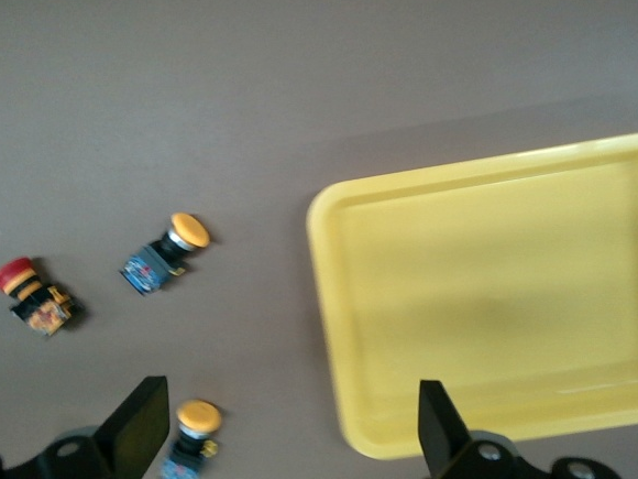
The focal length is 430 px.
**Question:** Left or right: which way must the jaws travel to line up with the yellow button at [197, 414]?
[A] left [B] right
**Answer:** [A] left

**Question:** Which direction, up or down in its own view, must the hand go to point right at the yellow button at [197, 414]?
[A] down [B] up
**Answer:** [A] down

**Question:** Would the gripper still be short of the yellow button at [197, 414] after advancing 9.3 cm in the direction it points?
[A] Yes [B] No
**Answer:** [A] Yes

